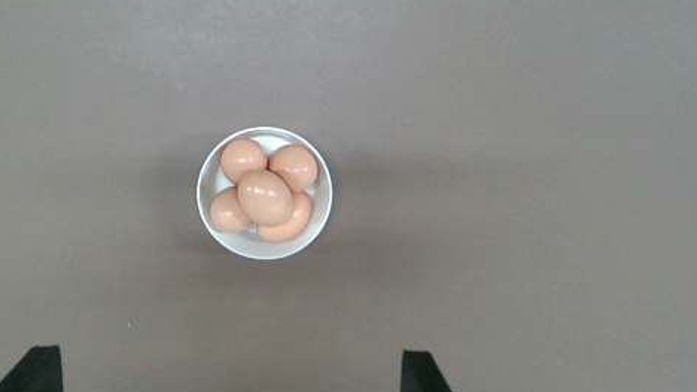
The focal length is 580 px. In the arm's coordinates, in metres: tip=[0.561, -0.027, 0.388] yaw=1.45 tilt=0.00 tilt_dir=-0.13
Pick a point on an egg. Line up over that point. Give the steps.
Egg: pixel (265, 198)
Spot straight below the gripper: (258, 178)
Gap right in the image ≈ 0.006 m
Gap up in the image ≈ -0.016 m
Image right, in the arm's axes = (cos(yaw), sin(yaw)) = (cos(1.45), sin(1.45)) = (0.121, 0.993)
Image up, in the arm's axes = (-sin(yaw), cos(yaw)) = (-0.993, 0.121)
Move = gap right * image right + gap up * image up = 0.006 * (0.121, 0.993) + (-0.016) * (-0.993, 0.121) = (0.017, 0.004) m
Target = tip + move = (0.561, -0.027) + (0.017, 0.004) = (0.578, -0.023) m
Length of the move = sqrt(0.017^2 + 0.004^2) = 0.017 m
Lined up to begin with (within 0.02 m)? 0.017 < 0.02, so yes
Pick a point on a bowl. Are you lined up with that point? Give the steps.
Bowl: pixel (246, 243)
Spot straight below the gripper: (258, 178)
Gap right in the image ≈ -0.012 m
Gap up in the image ≈ -0.062 m
Image right, in the arm's axes = (cos(yaw), sin(yaw)) = (cos(1.45), sin(1.45)) = (0.121, 0.993)
Image up, in the arm's axes = (-sin(yaw), cos(yaw)) = (-0.993, 0.121)
Move = gap right * image right + gap up * image up = -0.012 * (0.121, 0.993) + (-0.062) * (-0.993, 0.121) = (0.060, -0.019) m
Target = tip + move = (0.561, -0.027) + (0.060, -0.019) = (0.621, -0.046) m
Length of the move = sqrt(0.060^2 + (-0.019)^2) = 0.063 m
Lined up (within 0.02 m)? 0.063 >= 0.02, so no
